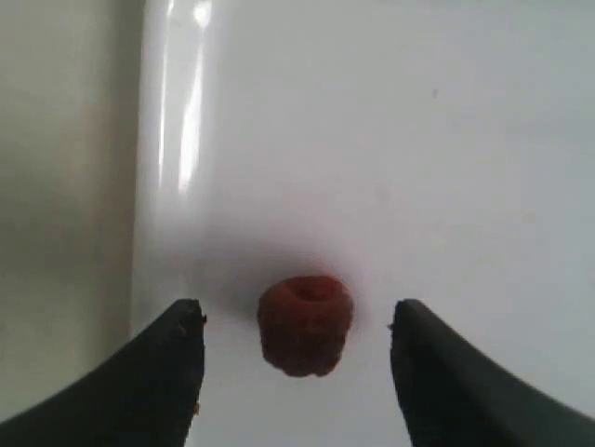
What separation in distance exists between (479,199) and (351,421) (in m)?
0.077

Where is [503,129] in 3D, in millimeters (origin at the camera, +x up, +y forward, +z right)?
(20, 122, 55)

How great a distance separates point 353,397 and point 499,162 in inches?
3.17

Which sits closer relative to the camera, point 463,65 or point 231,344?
point 463,65

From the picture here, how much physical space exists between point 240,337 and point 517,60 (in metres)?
0.109

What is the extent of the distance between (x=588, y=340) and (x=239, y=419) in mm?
106

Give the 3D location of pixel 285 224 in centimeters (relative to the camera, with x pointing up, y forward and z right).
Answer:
(-0.6, 13.2, -0.3)

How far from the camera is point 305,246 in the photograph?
0.133 meters

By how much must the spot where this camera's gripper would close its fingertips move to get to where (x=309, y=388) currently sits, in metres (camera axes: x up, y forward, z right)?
(-0.022, 0.021, 0.003)

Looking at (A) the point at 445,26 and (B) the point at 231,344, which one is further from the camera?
(B) the point at 231,344

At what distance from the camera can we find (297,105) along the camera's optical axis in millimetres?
126

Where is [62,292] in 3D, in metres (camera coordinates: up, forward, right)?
(-0.027, 0.145, -0.073)

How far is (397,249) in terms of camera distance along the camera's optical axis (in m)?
0.130

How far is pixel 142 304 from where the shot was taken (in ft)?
0.448

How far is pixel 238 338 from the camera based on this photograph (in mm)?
140

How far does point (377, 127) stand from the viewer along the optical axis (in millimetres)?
125

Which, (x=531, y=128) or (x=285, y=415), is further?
(x=285, y=415)

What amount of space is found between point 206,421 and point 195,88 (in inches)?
4.03

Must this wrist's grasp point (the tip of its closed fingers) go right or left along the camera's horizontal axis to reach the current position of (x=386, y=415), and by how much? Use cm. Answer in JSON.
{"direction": "right", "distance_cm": 2.6}

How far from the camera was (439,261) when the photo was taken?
13.0cm

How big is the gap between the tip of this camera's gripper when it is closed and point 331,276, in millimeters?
21

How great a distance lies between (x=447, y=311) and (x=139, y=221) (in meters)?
0.092

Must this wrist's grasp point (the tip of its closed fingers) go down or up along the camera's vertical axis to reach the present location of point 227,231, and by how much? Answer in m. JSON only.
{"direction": "up", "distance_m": 0.026}

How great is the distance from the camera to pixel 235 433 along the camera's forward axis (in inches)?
5.76

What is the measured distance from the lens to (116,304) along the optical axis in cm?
14.4
